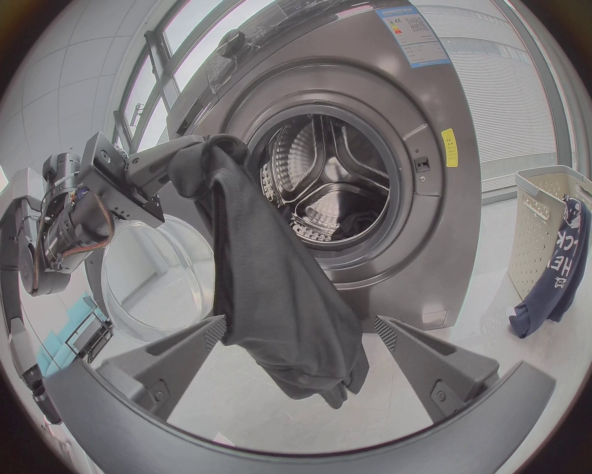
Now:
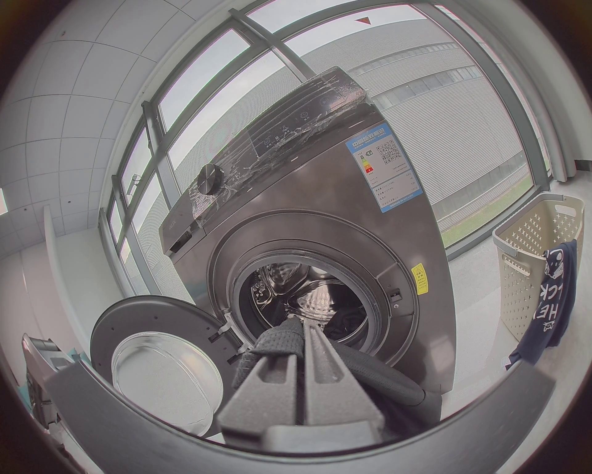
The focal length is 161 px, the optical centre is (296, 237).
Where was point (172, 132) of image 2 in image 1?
[178, 55]
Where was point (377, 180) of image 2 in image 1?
[406, 41]
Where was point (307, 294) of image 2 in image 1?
[316, 203]
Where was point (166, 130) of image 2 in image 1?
[171, 54]
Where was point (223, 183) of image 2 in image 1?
[245, 43]
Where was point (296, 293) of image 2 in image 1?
[305, 200]
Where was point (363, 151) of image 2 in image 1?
[393, 18]
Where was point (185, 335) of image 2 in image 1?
[183, 215]
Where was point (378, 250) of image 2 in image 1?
[406, 106]
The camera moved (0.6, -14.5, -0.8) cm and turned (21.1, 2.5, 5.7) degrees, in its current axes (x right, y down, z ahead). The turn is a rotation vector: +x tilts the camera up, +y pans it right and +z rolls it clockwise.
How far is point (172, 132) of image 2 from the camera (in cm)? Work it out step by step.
In image 1: (178, 55)
Lens distortion: too large to triangulate
Depth by eye ≈ 119.9 cm
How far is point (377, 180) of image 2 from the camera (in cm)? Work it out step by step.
In image 1: (406, 41)
Lens distortion: too large to triangulate
Depth by eye ≈ 19.8 cm
